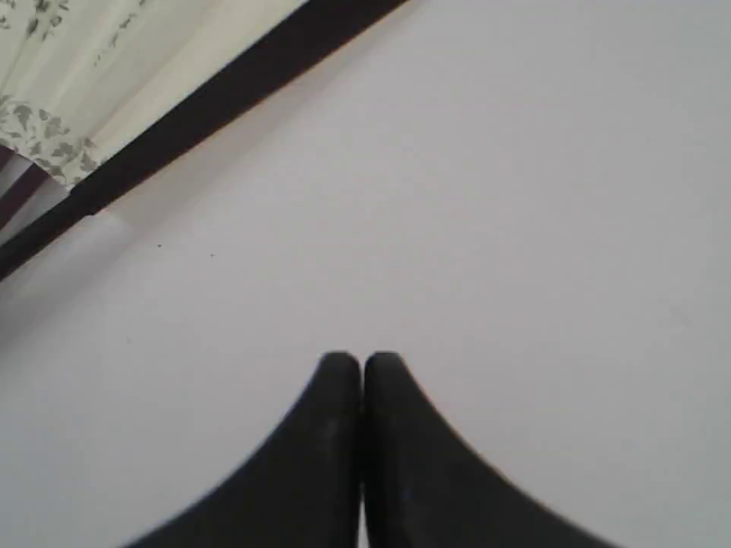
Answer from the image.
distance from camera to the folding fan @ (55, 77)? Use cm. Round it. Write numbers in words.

Twenty-nine centimetres.

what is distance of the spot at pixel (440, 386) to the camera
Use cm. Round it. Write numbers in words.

Thirty centimetres.

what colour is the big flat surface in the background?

it's a plain white or pale grey.

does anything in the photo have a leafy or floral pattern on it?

yes, it does

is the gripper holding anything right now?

no, its fingers are closed together and there's nothing in them.

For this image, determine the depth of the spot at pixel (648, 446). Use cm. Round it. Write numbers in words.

Thirty centimetres.

